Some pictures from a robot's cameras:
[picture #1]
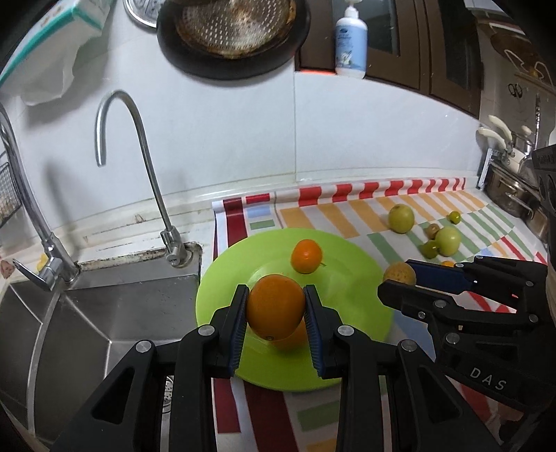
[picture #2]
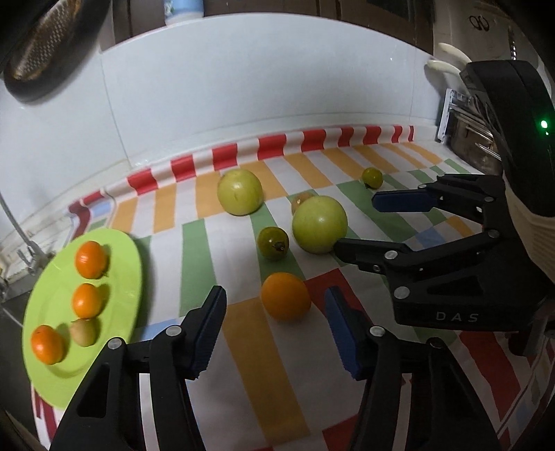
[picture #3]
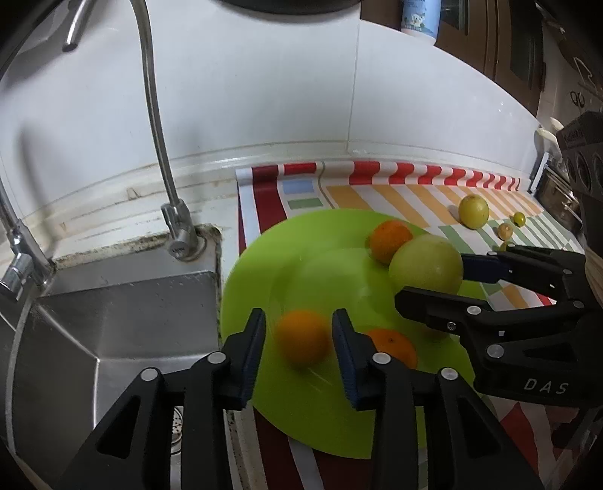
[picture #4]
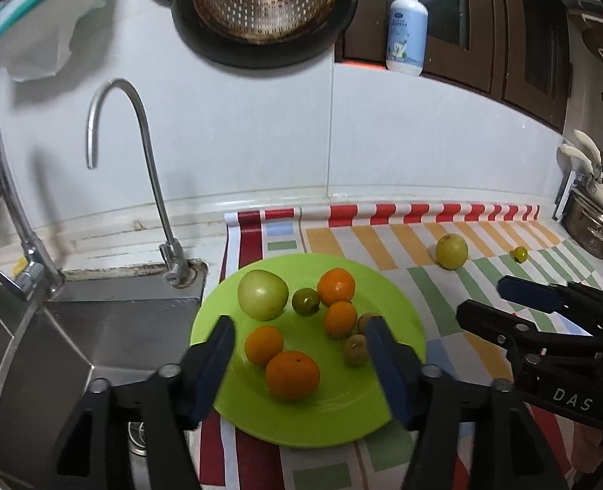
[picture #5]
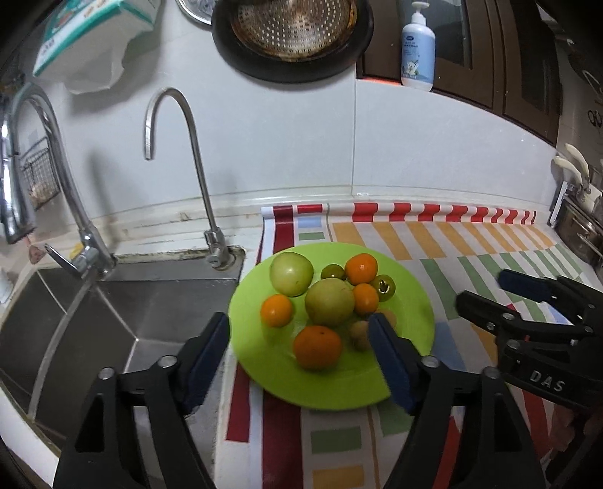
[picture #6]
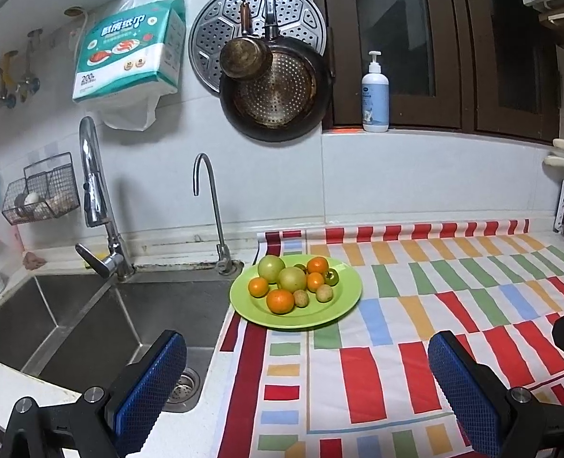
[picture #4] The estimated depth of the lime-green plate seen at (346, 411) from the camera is 17.1 centimetres.
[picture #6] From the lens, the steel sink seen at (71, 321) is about 48.8 centimetres away.
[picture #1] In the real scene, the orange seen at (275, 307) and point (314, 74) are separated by 35.5 centimetres, point to point.
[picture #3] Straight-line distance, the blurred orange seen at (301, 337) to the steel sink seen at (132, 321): 17.2 centimetres.
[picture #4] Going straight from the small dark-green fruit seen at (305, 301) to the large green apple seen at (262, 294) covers 4.4 centimetres.
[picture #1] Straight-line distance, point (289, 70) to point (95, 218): 45.9 centimetres.
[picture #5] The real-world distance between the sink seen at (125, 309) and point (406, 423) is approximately 50.6 centimetres.
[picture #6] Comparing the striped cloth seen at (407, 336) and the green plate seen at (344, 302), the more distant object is the green plate.
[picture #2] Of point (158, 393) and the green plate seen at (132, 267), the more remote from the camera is the green plate seen at (132, 267).
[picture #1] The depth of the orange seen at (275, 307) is 9.6 centimetres.
